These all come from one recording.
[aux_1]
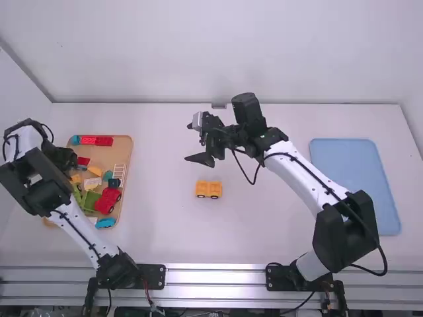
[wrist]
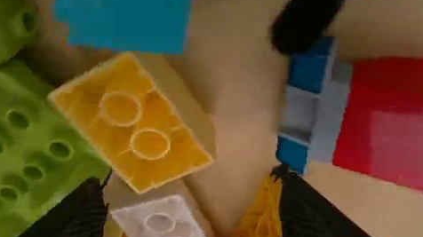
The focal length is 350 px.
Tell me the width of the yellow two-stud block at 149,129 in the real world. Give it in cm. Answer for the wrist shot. 3.6
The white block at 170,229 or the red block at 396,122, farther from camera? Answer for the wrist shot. white block
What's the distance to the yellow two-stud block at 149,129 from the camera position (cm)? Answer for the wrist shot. 11.2
